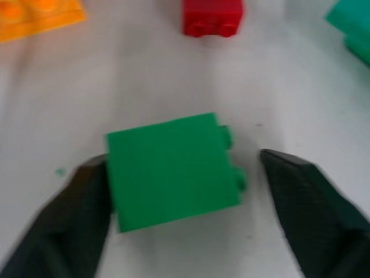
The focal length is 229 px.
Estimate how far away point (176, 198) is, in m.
0.079
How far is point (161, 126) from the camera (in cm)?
8.5
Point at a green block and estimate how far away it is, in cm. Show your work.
Position in the image: (174, 169)
Opposite edges: (109, 184), (229, 159)
Size in pixels = √((229 − 109)² + (184 − 159)²) = 123 px
Real size ≈ 4.4 cm
Depth = focal length × real size / size in pixels = 229 × 4.4 / 123 = 8.2 cm
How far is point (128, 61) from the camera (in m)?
0.119
